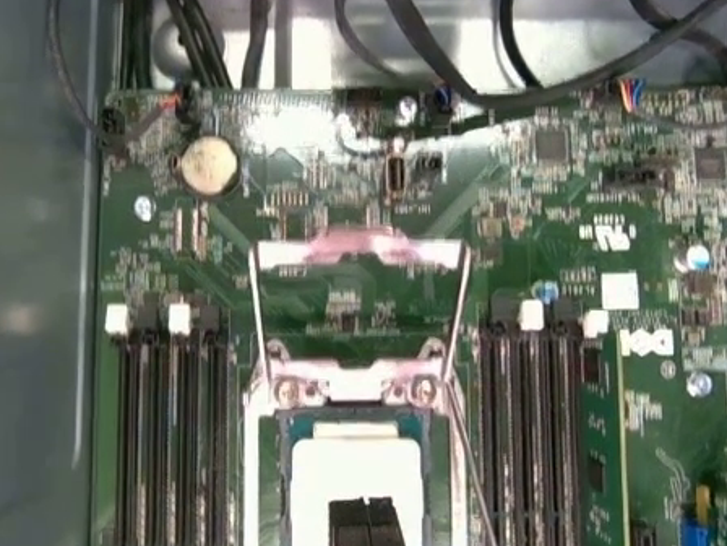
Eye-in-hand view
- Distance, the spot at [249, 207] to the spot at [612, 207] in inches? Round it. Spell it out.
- Five inches
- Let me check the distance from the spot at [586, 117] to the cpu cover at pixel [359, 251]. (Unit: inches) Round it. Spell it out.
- Four inches
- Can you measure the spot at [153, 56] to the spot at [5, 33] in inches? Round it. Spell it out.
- Three inches
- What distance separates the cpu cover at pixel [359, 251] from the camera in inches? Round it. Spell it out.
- Nine inches
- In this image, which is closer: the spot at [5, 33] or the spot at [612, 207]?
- The spot at [5, 33]
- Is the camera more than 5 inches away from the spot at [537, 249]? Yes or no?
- Yes
